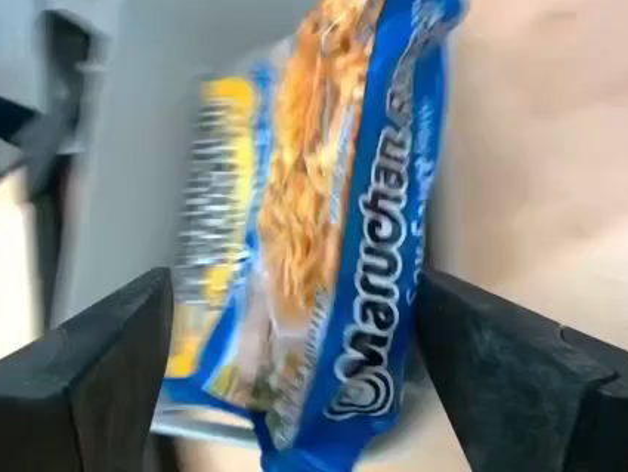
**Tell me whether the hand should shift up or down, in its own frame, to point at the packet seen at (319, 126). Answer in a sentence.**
To aim directly at the packet seen at (319, 126), the end effector must shift, in its own frame, up.

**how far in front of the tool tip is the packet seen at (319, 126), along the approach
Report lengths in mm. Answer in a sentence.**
Along where the gripper points, the separation between its tips and the packet seen at (319, 126) is 18 mm.

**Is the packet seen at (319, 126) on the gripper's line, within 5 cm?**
yes

